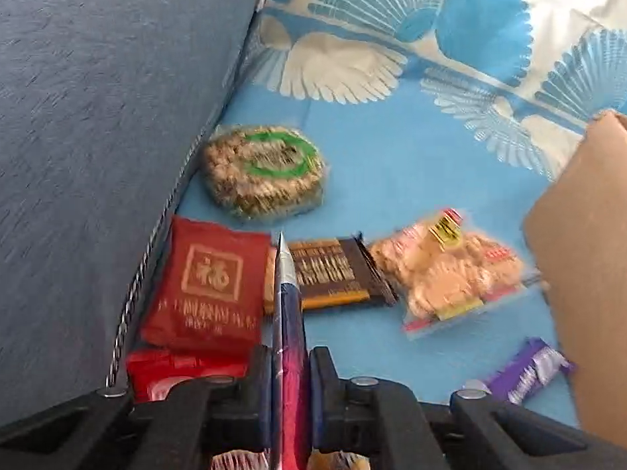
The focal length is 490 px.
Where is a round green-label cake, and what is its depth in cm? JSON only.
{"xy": [265, 170], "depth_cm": 31.8}
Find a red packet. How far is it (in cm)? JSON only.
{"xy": [211, 286], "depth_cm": 24.0}
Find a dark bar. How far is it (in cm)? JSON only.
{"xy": [329, 272], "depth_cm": 27.6}
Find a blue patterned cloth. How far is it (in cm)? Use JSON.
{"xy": [413, 141], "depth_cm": 44.2}
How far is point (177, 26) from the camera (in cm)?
20.8
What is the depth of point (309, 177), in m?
0.320
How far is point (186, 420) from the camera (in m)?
0.083
